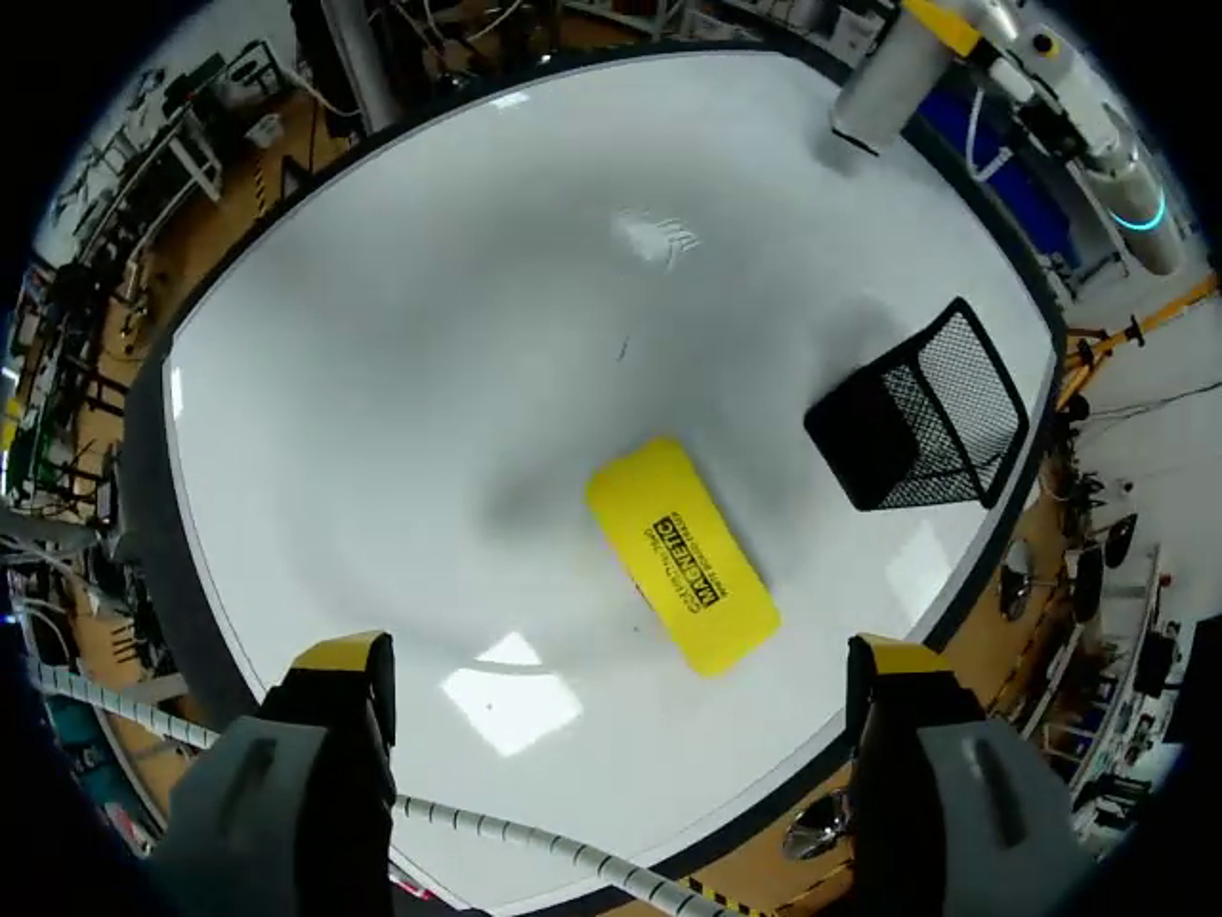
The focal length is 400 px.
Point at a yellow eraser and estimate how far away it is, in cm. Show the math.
Location: (655, 511)
Opposite edges: (637, 584), (728, 531)
Span in the image = sqrt((728 - 637)^2 + (584 - 531)^2) = 105 px
Physical span: about 4.7 cm
Distance from the camera = focal length * physical span / span in the image = 400 * 4.7 / 105 = 17.9 cm
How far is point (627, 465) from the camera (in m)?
0.179
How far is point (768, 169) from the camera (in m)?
0.252
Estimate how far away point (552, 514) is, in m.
0.198
